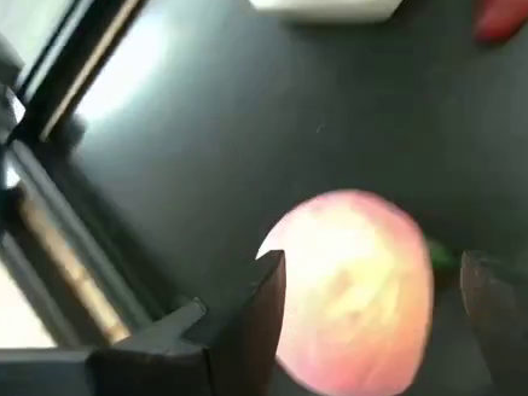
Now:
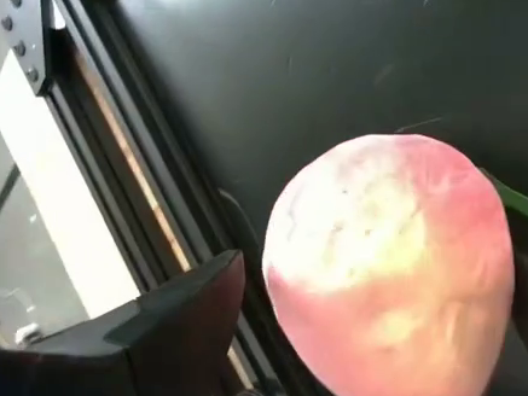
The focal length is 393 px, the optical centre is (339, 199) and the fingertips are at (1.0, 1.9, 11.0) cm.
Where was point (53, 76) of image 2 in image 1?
[4, 226]
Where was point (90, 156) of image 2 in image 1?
[37, 282]
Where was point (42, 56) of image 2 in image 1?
out of view
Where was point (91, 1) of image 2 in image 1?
[45, 160]
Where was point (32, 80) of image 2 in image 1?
out of view
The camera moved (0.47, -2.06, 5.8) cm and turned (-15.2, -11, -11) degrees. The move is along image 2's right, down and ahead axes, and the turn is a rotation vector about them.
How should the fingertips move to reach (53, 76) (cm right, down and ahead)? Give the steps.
Same point in image 1: (4, 226)
Lens distortion: small
Corrected for the turn = (4, 226) rotated by (15.2, 11, 11) degrees = (118, 72)
Parallax in x = 118 − 53 = 65 px
Pixels from centre = 118 − 339 = -221 px
Depth = (focal length × move right − pixels from centre × move ahead) / parallax = (393 × 0.47 − (-221) × 5.8) / 65 = (184.71 − (-1281.8)) / 65 = 1466.51 / 65 = 22.6 cm
Right of the camera ≈ -16.7 cm
Down from the camera ≈ -7.1 cm
Offset = (right, down, depth) − fingertips = (-16.7, -7.1, 22.6) − (1.0, 1.9, 11.0) = (-17.7, -9.0, 11.6) cm
Is that point where the fingertips would close? no
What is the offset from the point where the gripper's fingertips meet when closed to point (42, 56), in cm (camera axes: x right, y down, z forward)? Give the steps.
Same point in image 1: out of view, so can't triangulate
Depth by eye ≈ 22.4 cm
Right of the camera ≈ -17.2 cm
Down from the camera ≈ -8.3 cm
Offset = (right, down, depth) − fingertips = (-17.2, -8.3, 22.4) − (1.0, 1.9, 11.0) = (-18.2, -10.2, 11.4) cm
Is that point where the fingertips would close? no
